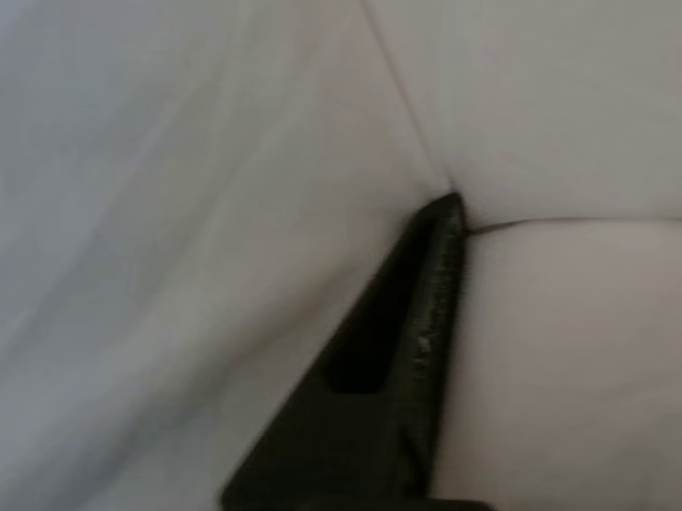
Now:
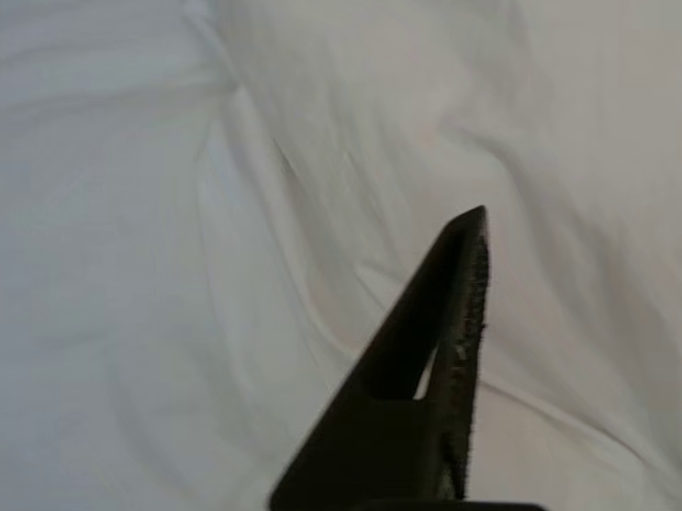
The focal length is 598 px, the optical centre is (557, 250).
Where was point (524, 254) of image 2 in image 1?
out of view
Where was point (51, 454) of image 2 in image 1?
out of view
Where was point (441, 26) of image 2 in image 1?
out of view
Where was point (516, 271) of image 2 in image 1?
out of view
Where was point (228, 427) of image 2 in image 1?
out of view
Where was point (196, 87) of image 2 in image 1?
out of view
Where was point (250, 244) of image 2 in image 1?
out of view
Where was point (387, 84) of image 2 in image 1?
out of view
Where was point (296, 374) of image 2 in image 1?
out of view
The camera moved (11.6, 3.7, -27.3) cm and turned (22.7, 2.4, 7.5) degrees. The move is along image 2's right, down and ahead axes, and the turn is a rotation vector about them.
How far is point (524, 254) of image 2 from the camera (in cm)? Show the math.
In image 1: out of view, so can't triangulate
Depth ≈ 28.7 cm
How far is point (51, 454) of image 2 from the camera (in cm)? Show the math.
In image 1: out of view, so can't triangulate
Depth ≈ 28.5 cm
